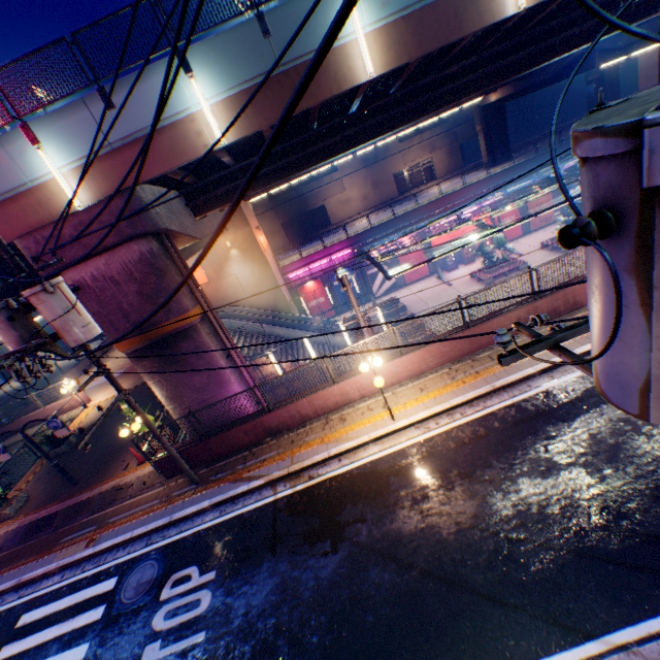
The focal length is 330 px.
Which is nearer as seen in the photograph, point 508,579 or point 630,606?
point 630,606

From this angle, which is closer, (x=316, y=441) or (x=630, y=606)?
(x=630, y=606)

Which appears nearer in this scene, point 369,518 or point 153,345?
point 369,518

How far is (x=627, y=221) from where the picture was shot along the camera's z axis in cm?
147

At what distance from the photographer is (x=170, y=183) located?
43.8 feet

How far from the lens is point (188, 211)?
1370 centimetres

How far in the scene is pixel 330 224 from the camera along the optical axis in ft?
176

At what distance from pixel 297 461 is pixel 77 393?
19.5 metres

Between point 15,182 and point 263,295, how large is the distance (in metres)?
19.7

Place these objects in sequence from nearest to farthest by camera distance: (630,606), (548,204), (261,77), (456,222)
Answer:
1. (630,606)
2. (261,77)
3. (456,222)
4. (548,204)

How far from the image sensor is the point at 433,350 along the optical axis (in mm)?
11625

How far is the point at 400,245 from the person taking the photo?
109 feet

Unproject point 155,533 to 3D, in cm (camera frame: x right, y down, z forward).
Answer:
(-560, 652, 1057)

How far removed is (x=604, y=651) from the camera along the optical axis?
16.5 ft

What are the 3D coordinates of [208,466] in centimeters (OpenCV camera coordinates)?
(-445, 502, 1212)

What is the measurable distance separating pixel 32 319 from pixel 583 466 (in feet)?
44.5

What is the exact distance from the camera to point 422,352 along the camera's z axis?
11.6m

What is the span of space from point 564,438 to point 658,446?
5.48ft

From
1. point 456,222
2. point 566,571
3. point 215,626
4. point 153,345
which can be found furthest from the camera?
point 456,222

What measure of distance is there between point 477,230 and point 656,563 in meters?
33.1

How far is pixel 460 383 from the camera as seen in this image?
10852mm

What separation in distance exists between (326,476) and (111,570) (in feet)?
23.3

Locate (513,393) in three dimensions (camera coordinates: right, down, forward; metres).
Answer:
(5.50, 1.91, 9.91)
